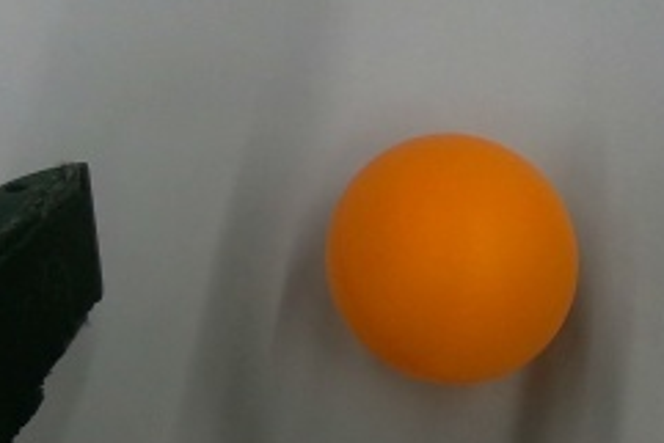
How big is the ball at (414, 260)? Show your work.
Actual span ≈ 3.8 cm
Endpoints: (326, 260), (577, 260)
Span in the image = 577 - 326 = 251 px
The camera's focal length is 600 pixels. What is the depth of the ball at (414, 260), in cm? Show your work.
Depth = focal length * actual span / span in the image = 600 * 3.8 / 251 = 9.1 cm
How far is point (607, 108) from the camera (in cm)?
12.4
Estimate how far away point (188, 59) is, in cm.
13.7
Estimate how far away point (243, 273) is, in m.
0.124
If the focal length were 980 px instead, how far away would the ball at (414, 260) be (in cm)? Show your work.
Depth = focal length * actual span / span in the image = 980 * 3.8 / 251 = 14.8 cm
